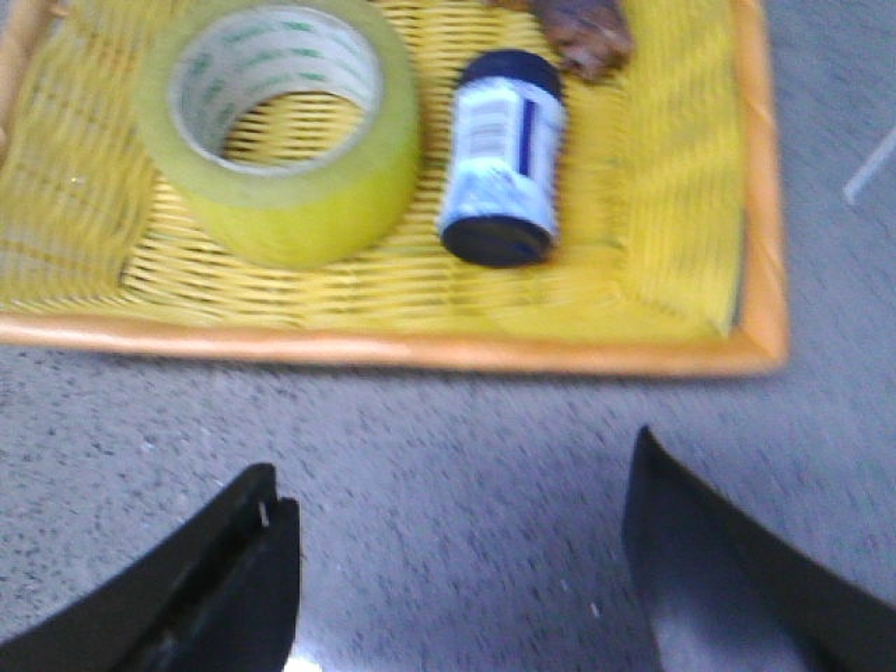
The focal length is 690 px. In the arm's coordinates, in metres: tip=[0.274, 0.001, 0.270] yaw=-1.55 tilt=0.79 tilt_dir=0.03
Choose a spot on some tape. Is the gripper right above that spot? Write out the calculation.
Tape: pixel (289, 132)
Spot straight below the gripper: (462, 583)
Gap right in the image ≈ -0.078 m
Gap up in the image ≈ 0.199 m
Image right, in the arm's axes = (cos(yaw), sin(yaw)) = (cos(-1.55), sin(-1.55)) = (0.021, -1.000)
Image up, in the arm's axes = (-sin(yaw), cos(yaw)) = (1.000, 0.021)
Move = gap right × image right + gap up × image up = -0.078 × (0.021, -1.000) + 0.199 × (1.000, 0.021) = (0.197, 0.082) m
Target = tip + move = (0.274, 0.001) + (0.197, 0.082) = (0.471, 0.083) m
Length of the move = √(0.197² + 0.082²) = 0.213 m
Lined up (within 0.02 m)? 0.213 ≥ 0.02, so no
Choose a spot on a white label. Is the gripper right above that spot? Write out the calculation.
White label: pixel (501, 154)
Spot straight below the gripper: (462, 583)
Gap right in the image ≈ 0.018 m
Gap up in the image ≈ 0.149 m
Image right, in the arm's axes = (cos(yaw), sin(yaw)) = (cos(-1.55), sin(-1.55)) = (0.021, -1.000)
Image up, in the arm's axes = (-sin(yaw), cos(yaw)) = (1.000, 0.021)
Move = gap right × image right + gap up × image up = 0.018 × (0.021, -1.000) + 0.149 × (1.000, 0.021) = (0.149, -0.015) m
Target = tip + move = (0.274, 0.001) + (0.149, -0.015) = (0.423, -0.014) m
Length of the move = √(0.149² + (-0.015)²) = 0.150 m
Lined up (within 0.02 m)? 0.150 ≥ 0.02, so no
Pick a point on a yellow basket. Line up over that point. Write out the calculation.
Yellow basket: pixel (419, 349)
Spot straight below the gripper: (462, 583)
Gap right in the image ≈ -0.013 m
Gap up in the image ≈ 0.065 m
Image right, in the arm's axes = (cos(yaw), sin(yaw)) = (cos(-1.55), sin(-1.55)) = (0.021, -1.000)
Image up, in the arm's axes = (-sin(yaw), cos(yaw)) = (1.000, 0.021)
Move = gap right × image right + gap up × image up = -0.013 × (0.021, -1.000) + 0.065 × (1.000, 0.021) = (0.065, 0.014) m
Target = tip + move = (0.274, 0.001) + (0.065, 0.014) = (0.339, 0.015) m
Length of the move = √(0.065² + 0.014²) = 0.066 m
Lined up already (within 0.02 m)? 0.066 ≥ 0.02, so no
